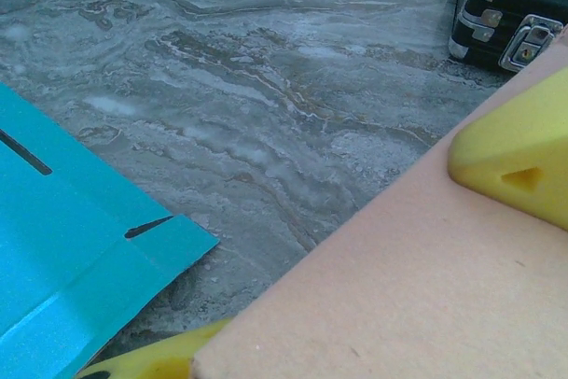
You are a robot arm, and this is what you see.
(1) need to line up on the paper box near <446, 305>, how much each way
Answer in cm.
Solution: right by 1.9 cm, then up by 3.6 cm
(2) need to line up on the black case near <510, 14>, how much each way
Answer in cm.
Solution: right by 14.3 cm, then up by 7.8 cm
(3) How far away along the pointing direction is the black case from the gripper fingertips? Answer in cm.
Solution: ~22.0 cm
